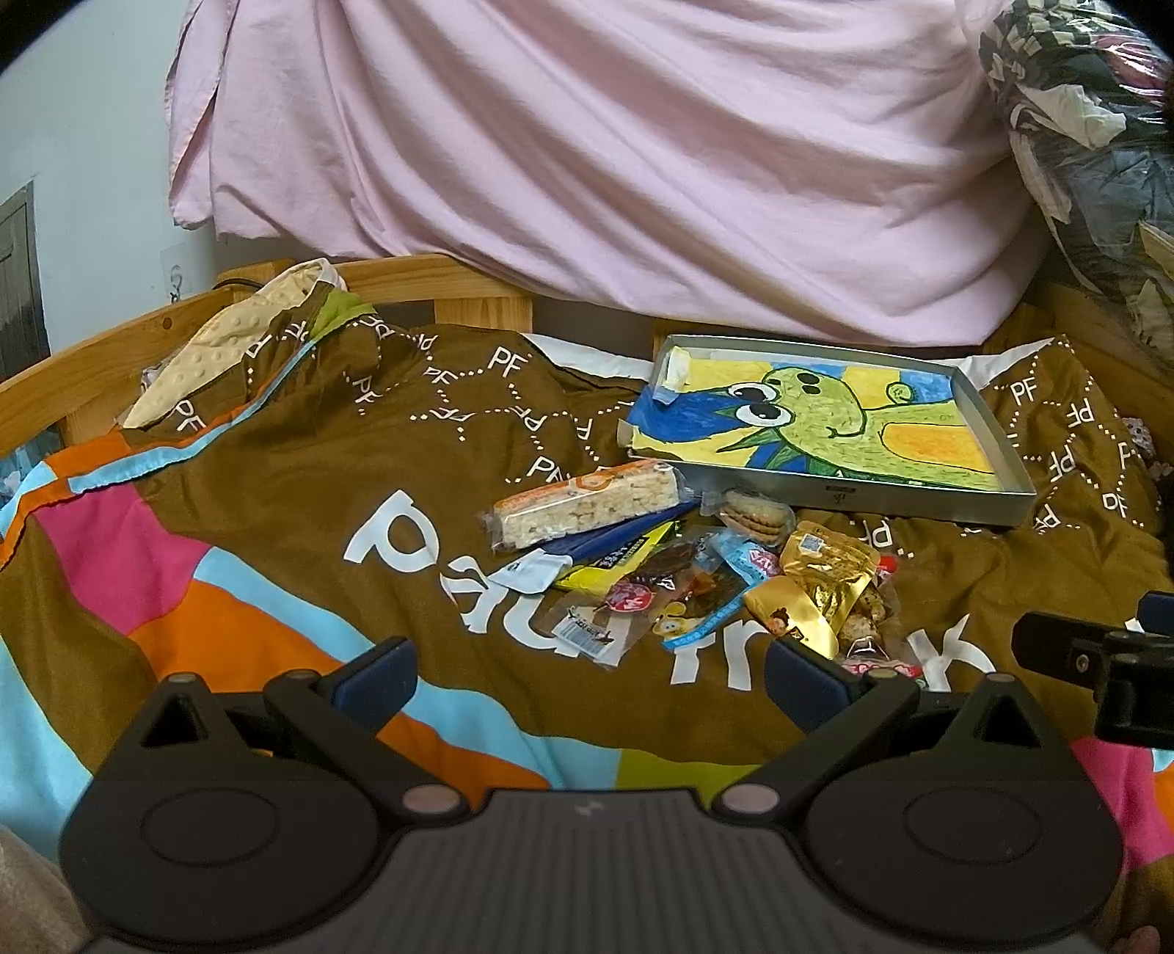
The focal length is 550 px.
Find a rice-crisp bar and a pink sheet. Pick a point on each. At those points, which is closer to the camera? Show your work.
Rice-crisp bar: at (587, 502), depth ≈ 36.6 cm
Pink sheet: at (623, 161), depth ≈ 49.2 cm
Compare the depths: 36.6 < 49.2
Answer: rice-crisp bar
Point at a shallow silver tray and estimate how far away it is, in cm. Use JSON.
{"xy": [844, 491], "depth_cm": 38.8}
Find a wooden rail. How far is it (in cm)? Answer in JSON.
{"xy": [439, 293], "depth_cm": 59.5}
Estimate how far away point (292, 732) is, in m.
0.074
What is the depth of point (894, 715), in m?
0.076
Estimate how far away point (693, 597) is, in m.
0.341
